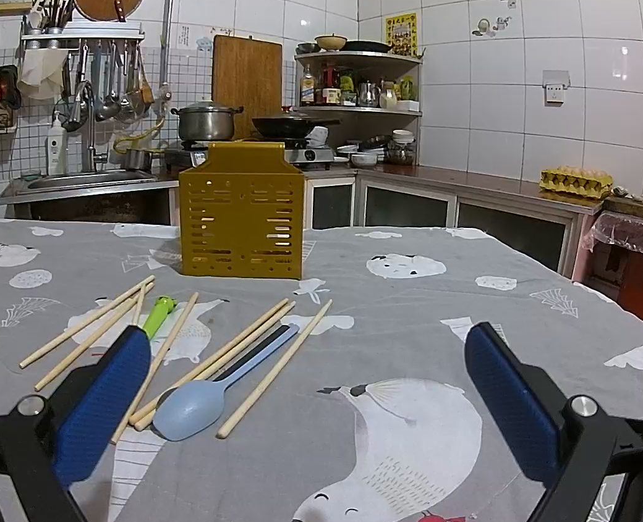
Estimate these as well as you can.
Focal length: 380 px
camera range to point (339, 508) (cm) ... 17.0
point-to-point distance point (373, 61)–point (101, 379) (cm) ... 226.2
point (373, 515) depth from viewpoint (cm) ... 16.6
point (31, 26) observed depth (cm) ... 103.2
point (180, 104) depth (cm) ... 169.2
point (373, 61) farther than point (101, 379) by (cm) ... 189.8
